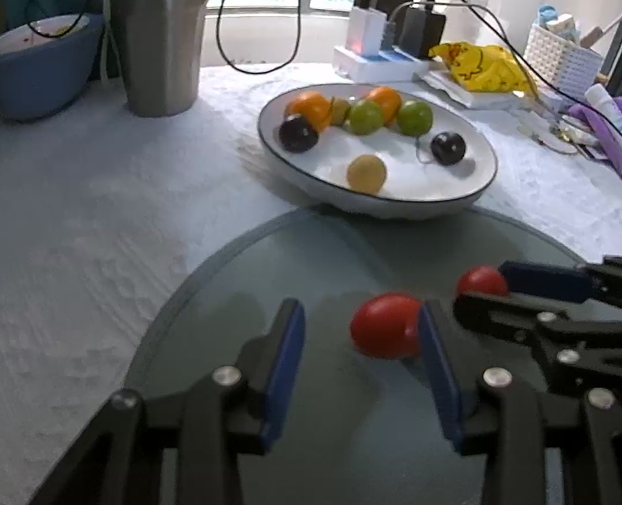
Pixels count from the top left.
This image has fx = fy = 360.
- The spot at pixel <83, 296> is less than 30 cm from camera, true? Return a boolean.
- True
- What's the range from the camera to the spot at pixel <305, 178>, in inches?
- 7.6 in.
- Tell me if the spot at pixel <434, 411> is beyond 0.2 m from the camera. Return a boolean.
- False
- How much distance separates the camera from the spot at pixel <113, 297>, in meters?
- 0.160 m.
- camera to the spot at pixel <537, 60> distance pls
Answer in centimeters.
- 39.2 cm.
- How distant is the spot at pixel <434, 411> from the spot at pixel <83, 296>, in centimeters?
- 17.9 cm.
